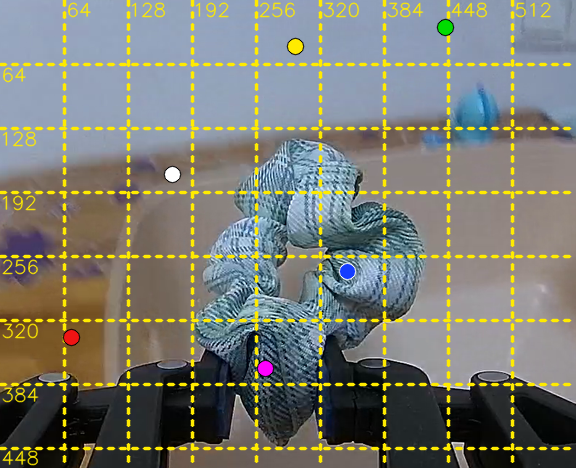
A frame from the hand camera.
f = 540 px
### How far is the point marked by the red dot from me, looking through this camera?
It's roughly 0.358 m from the lens.

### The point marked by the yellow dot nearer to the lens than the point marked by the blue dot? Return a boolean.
false

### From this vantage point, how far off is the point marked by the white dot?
Close to 0.538 m.

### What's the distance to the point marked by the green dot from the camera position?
About 0.573 m from the camera.

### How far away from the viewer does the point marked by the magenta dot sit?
Somewhere near 0.120 m.

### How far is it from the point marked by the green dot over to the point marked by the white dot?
It comes to 0.348 m.

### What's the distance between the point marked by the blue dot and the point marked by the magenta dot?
Estimated: 0.031 m.

